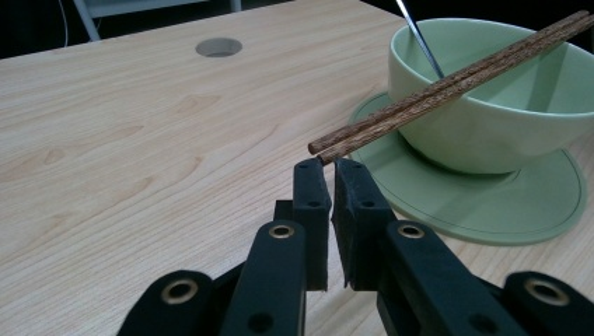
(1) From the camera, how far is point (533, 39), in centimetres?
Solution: roughly 17.2 centimetres
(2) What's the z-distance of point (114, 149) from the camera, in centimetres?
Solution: roughly 21.4 centimetres
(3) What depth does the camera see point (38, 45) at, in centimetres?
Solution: roughly 146.3 centimetres
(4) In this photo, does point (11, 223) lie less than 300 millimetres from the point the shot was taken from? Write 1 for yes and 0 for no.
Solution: 1
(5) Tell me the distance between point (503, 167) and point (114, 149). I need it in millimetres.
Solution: roughly 252 millimetres
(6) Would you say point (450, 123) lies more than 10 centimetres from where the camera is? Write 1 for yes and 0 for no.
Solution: 1
